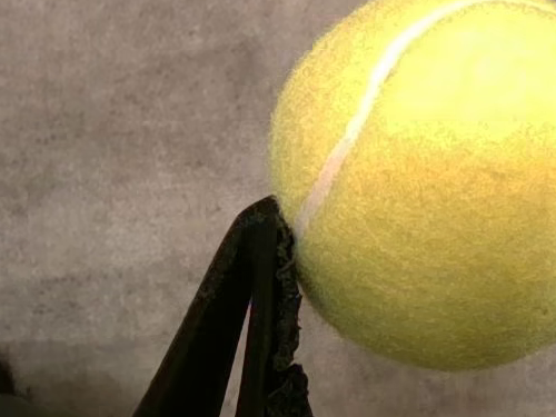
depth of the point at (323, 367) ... 552 millimetres
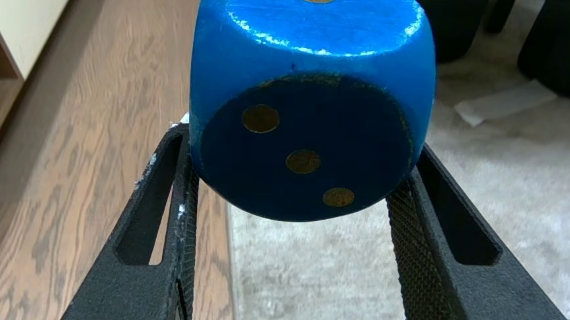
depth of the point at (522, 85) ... 1164 millimetres
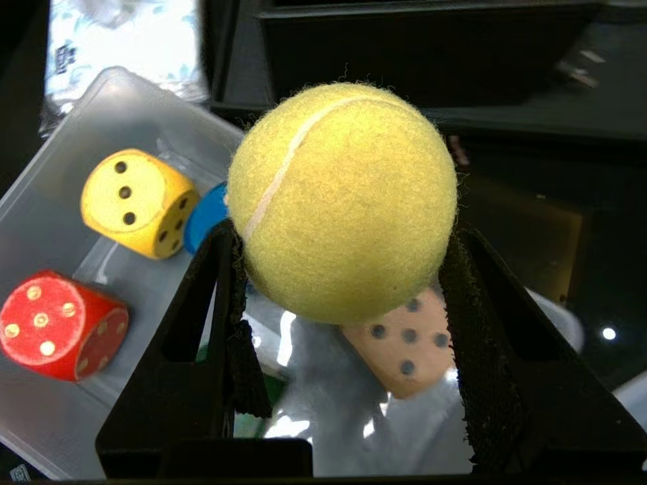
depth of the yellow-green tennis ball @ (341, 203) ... 91 millimetres
